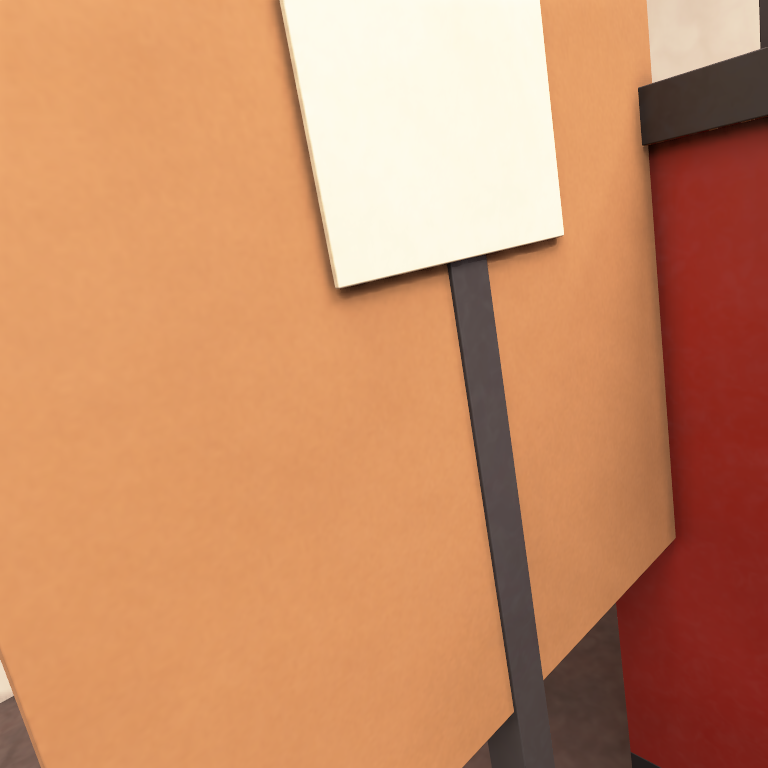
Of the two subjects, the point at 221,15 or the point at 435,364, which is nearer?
the point at 221,15

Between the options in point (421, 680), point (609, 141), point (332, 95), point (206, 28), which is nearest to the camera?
point (206, 28)

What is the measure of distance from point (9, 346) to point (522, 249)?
529 mm

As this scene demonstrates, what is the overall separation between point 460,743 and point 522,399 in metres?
0.393

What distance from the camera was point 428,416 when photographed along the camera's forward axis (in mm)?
604

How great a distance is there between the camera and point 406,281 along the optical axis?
1.882ft

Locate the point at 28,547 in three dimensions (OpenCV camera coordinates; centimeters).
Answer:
(-21.9, 10.1, 37.0)

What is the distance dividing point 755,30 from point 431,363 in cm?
490.6

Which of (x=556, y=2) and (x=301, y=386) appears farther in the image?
(x=556, y=2)

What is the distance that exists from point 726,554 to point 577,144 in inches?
27.51

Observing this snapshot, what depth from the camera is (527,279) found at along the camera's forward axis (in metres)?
0.705

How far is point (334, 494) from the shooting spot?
1.735 feet

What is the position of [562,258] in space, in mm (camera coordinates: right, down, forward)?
(224, -158, 753)

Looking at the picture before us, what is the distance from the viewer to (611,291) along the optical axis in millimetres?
841

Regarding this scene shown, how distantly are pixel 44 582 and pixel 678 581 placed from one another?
102.7 centimetres

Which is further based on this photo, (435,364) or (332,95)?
(435,364)

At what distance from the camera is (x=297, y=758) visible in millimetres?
517

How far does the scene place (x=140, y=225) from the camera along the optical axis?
1.327ft

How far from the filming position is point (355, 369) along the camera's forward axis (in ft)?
1.762

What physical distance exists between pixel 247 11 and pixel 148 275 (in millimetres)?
216

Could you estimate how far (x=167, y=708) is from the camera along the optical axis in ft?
1.430

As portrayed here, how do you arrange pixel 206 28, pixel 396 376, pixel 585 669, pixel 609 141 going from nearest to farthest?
pixel 206 28 < pixel 396 376 < pixel 609 141 < pixel 585 669

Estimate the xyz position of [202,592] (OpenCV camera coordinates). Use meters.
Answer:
(-0.136, 0.156, 0.449)
